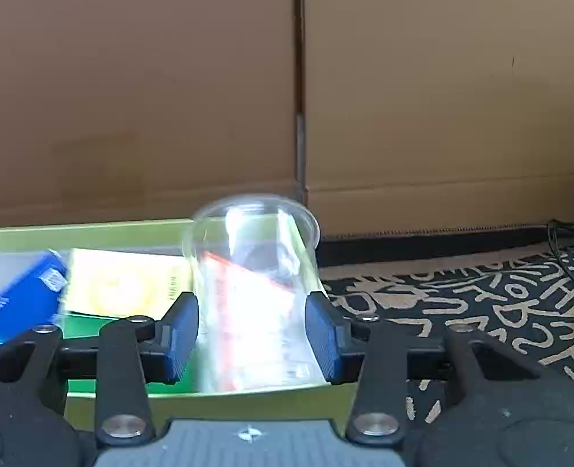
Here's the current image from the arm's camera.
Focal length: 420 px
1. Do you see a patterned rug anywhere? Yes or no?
yes
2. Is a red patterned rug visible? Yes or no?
no
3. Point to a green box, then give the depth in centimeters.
(53, 233), 24.6 cm
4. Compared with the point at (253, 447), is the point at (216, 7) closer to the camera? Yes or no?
no
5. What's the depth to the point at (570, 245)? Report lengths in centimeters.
40.5 cm
